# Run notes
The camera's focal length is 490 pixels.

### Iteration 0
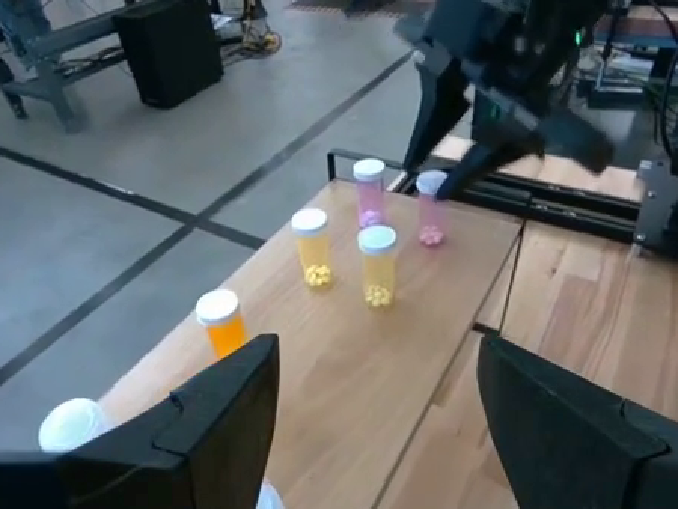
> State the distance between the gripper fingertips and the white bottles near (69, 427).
21.3 centimeters

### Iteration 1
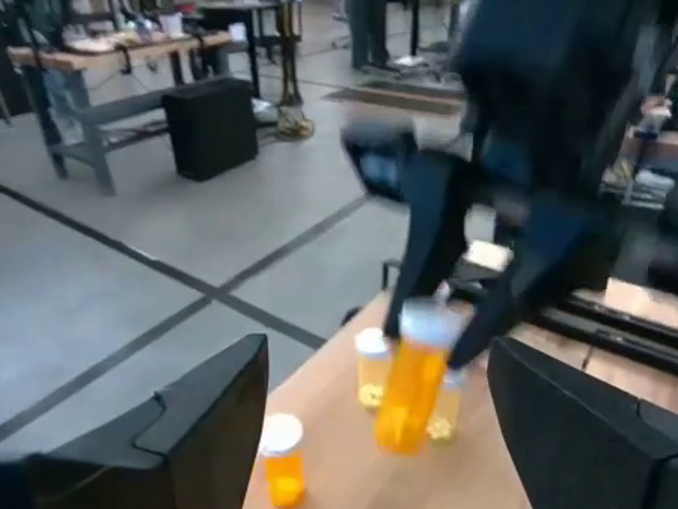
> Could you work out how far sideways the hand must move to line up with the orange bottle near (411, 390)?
right: 1.6 centimeters
